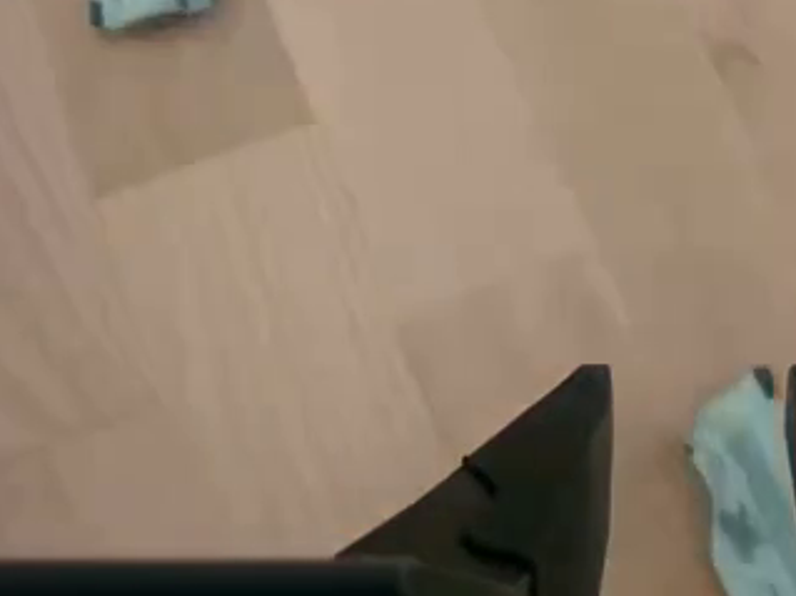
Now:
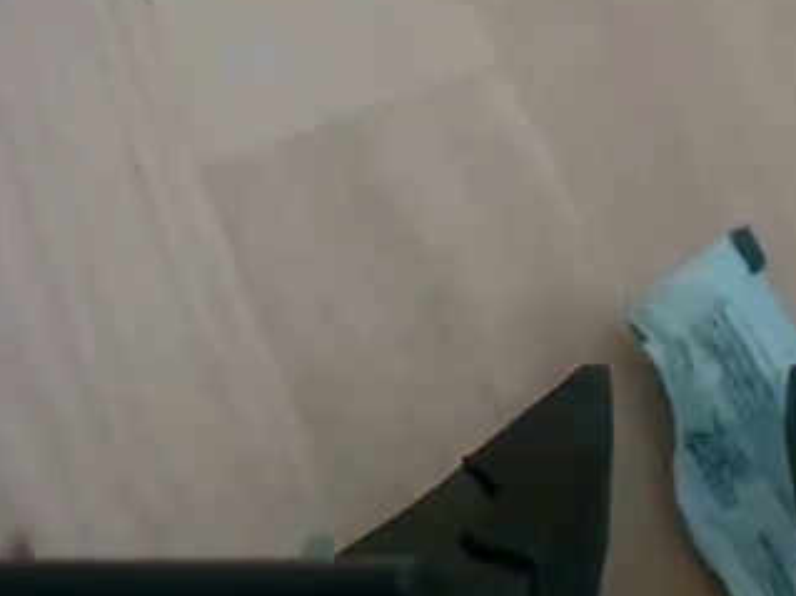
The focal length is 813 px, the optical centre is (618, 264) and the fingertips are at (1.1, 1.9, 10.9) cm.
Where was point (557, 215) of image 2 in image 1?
[633, 360]
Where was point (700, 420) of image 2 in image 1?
[730, 505]
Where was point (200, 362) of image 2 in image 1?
[403, 463]
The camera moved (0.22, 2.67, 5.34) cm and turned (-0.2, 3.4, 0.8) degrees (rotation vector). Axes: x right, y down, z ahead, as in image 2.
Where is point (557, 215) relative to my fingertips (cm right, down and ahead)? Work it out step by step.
In image 1: (633, 360)
Lens distortion: small
Without the rotation = (633, 360) rotated by (0.2, -3.4, -0.8) degrees = (586, 357)
Disparity in y = 357 − 215 = 142 px
Pixels from centre = 357 − 264 = 93 px
Depth = (focal length × move down − pixels from centre × move ahead) ÷ disparity = (813 × 2.67 − 93 × 5.34) ÷ 142 = (2170.71 − 496.62) ÷ 142 = 1674.09 ÷ 142 = 11.8 cm
Right of the camera = (x − centre x) × depth ÷ focal length = (557 − 618) × 11.8 ÷ 813 = -0.9 cm
Down from the camera = (y − centre y) × depth ÷ focal length = (215 − 264) × 11.8 ÷ 813 = -0.7 cm
Offset = (right, down, depth) − fingertips = (-0.9, -0.7, 11.8) − (1.1, 1.9, 10.9) = (-2.0, -2.6, 0.9) cm
Would the fingertips close on that exact spot? no
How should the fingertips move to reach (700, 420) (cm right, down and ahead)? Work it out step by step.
In image 1: (730, 505)
Lens distortion: small
Without the rotation = (730, 505) rotated by (0.2, -3.4, -0.8) degrees = (684, 499)
Disparity in y = 499 − 420 = 79 px
Pixels from centre = 499 − 264 = 235 px
Depth = (focal length × move down − pixels from centre × move ahead) ÷ disparity = (813 × 2.67 − 235 × 5.34) ÷ 79 = (2170.71 − 1254.9) ÷ 79 = 915.81 ÷ 79 = 11.6 cm
Right of the camera = (x − centre x) × depth ÷ focal length = (700 − 618) × 11.6 ÷ 813 = 1.2 cm
Down from the camera = (y − centre y) × depth ÷ focal length = (420 − 264) × 11.6 ÷ 813 = 2.2 cm
Offset = (right, down, depth) − fingertips = (1.2, 2.2, 11.6) − (1.1, 1.9, 10.9) = (0.1, 0.3, 0.7) cm
Would the fingertips close on that exact spot? maybe
